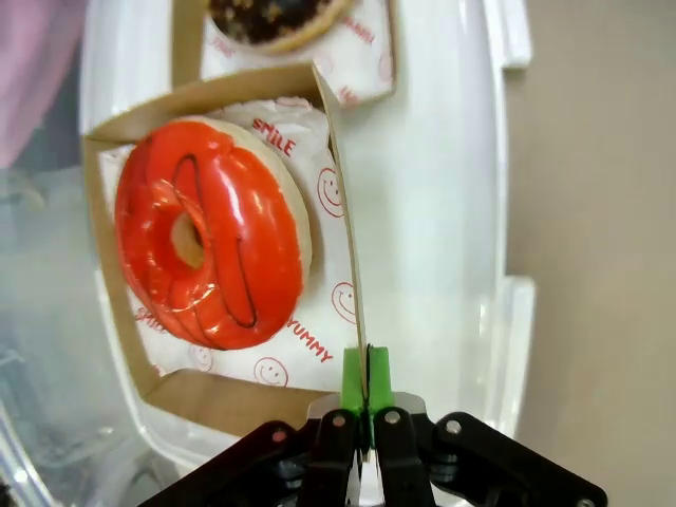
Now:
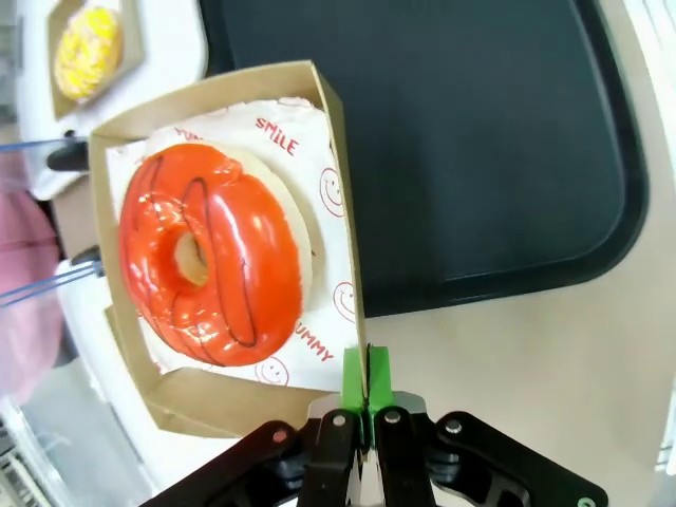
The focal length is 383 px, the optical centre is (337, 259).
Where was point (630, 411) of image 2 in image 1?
out of view
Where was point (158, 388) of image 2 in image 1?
moved
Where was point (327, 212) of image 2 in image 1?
moved
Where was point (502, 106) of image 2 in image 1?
out of view
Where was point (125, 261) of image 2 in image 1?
moved
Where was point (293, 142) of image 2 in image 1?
moved
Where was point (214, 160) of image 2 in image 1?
moved
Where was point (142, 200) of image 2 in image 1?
moved
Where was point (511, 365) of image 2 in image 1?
out of view
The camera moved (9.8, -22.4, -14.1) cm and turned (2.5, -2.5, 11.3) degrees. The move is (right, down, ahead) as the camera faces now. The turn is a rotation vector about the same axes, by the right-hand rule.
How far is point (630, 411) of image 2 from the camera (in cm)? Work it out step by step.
Match in image 1: out of view, so can't triangulate
Depth ≈ 22.1 cm
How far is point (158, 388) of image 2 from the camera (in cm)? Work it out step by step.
Match in image 1: it moved, so can't triangulate
Depth ≈ 18.1 cm
